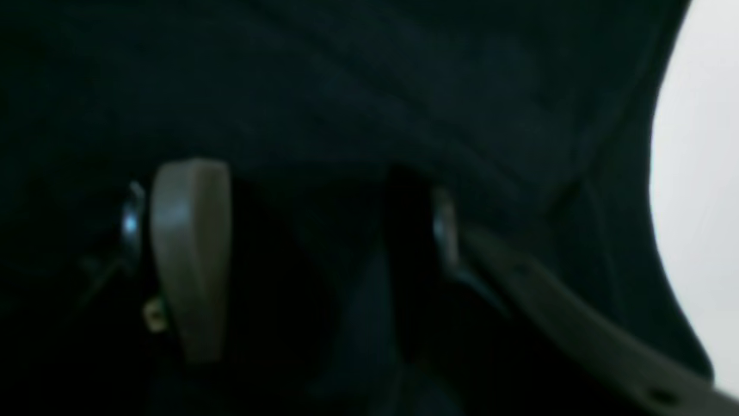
### Could you figure out which of point (162, 124) and point (492, 260) is farther away?
A: point (492, 260) B: point (162, 124)
B

### Point (473, 102) — depth?
A: 0.084 m B: 0.137 m
B

### Which is more close to camera, point (186, 205) or point (520, 65)?
A: point (520, 65) B: point (186, 205)
B

### What's the length of the vector from point (520, 65) to point (492, 260)?
A: 0.044 m B: 0.156 m C: 0.083 m
C

### Determine whether point (649, 155) is positioned at a distance of less than 0.34 m from the camera.
A: Yes B: No
A

### Estimate depth: point (675, 170).
A: 0.049 m B: 0.296 m C: 0.090 m D: 0.163 m
D

